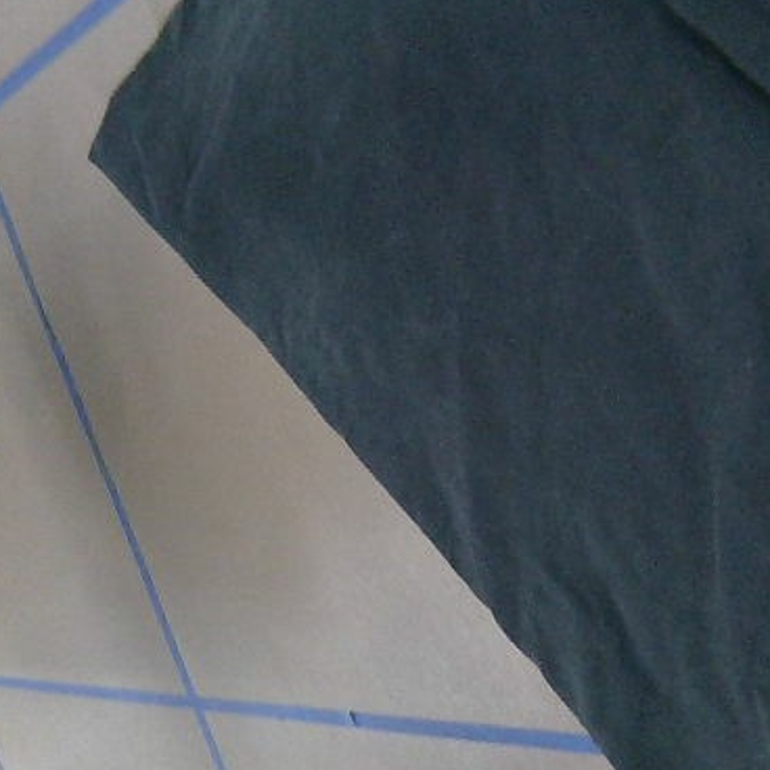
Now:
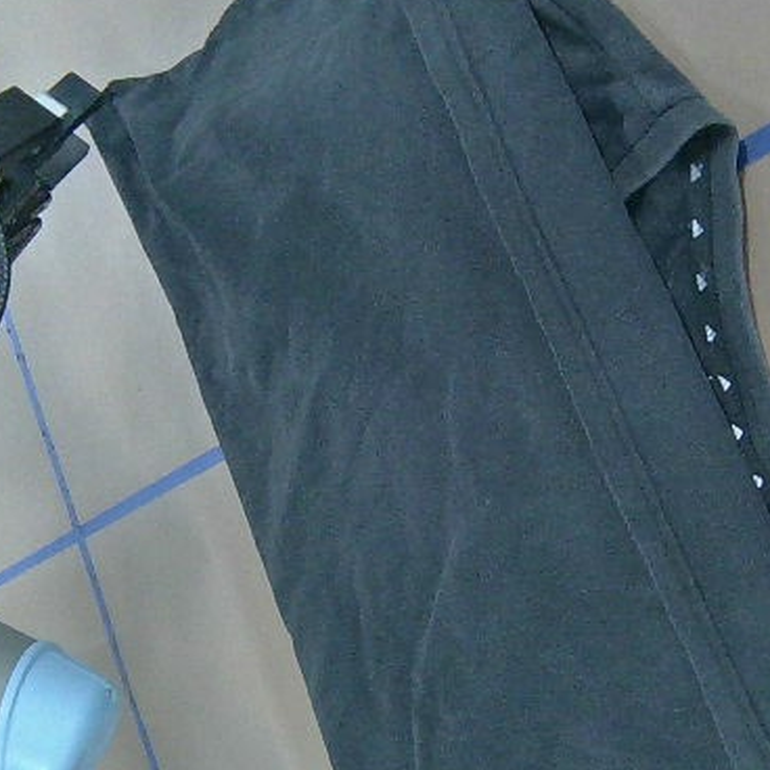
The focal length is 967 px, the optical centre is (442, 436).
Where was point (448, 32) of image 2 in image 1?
out of view
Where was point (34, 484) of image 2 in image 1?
out of view
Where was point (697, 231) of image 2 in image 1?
out of view
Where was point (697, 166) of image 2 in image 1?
out of view
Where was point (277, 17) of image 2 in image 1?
out of view
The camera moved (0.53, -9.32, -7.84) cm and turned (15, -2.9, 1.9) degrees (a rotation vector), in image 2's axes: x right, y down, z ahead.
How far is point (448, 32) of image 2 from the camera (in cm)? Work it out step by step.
Match in image 1: out of view, so can't triangulate
Depth by eye ≈ 42.2 cm
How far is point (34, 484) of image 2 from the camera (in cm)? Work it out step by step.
Match in image 1: out of view, so can't triangulate
Depth by eye ≈ 74.8 cm
